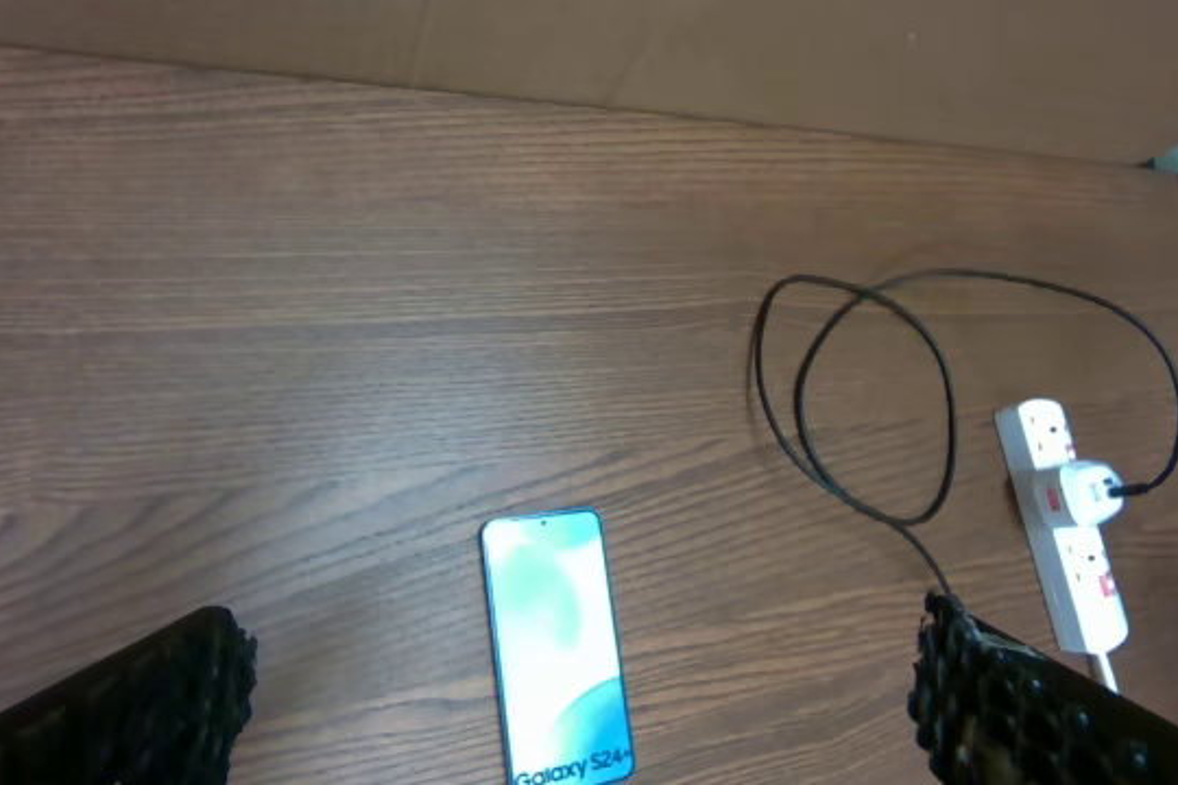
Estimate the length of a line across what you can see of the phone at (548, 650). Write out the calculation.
True size ≈ 7.2 cm
Opposite edges: (496, 657), (615, 643)
Apparent size = √((615 − 496)² + (657 − 643)²) = 120 px
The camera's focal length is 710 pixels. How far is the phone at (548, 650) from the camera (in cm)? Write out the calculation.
Distance from the camera = focal length × true size / apparent size = 710 × 7.2 / 120 = 42.6 cm
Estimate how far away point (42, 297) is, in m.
0.36
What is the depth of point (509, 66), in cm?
47.4
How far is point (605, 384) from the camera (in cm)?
47.7
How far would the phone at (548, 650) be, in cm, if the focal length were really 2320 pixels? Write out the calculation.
Distance from the camera = focal length × true size / apparent size = 2320 × 7.2 / 120 = 139.2 cm
